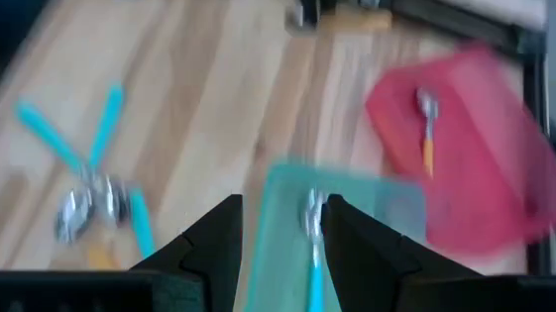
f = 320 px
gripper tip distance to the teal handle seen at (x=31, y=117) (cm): 39
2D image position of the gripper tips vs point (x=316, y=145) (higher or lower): lower
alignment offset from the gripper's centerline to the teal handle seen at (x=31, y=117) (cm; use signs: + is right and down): [-27, 4]
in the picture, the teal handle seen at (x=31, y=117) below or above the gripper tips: above
